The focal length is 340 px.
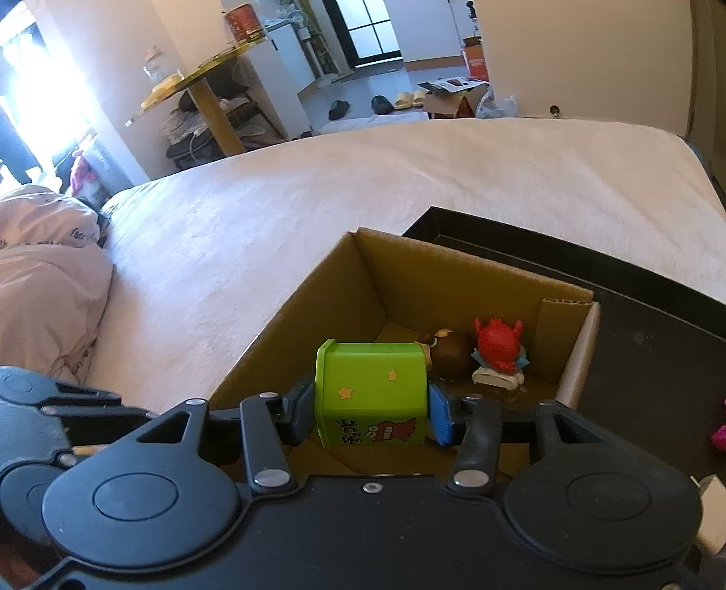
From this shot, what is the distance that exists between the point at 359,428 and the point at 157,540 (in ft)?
0.289

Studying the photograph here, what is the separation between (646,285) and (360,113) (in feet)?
5.912

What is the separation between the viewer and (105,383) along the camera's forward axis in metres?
0.327

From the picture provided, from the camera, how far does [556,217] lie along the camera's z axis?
27.3 centimetres

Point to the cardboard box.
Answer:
(282, 327)

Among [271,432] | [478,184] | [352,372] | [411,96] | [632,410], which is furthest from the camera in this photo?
[411,96]

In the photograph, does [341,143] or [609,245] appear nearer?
[609,245]

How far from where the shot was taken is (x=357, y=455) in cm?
19.1

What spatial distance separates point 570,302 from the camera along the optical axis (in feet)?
0.433

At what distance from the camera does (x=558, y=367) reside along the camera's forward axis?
0.537 feet

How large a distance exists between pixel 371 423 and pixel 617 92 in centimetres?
137.9

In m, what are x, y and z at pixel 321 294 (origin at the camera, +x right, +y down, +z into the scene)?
(-0.029, -0.003, 0.187)

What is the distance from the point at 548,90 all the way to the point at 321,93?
1.809m

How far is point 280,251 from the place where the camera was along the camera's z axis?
1.203ft

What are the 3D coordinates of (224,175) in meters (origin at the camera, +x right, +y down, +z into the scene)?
(-0.302, -0.253, 0.607)

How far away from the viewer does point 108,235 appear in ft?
2.420

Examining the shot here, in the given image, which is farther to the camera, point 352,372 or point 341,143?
point 341,143

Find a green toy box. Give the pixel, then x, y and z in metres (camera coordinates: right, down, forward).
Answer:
(370, 390), at (-0.001, 0.032, 0.116)

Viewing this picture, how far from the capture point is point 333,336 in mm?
203
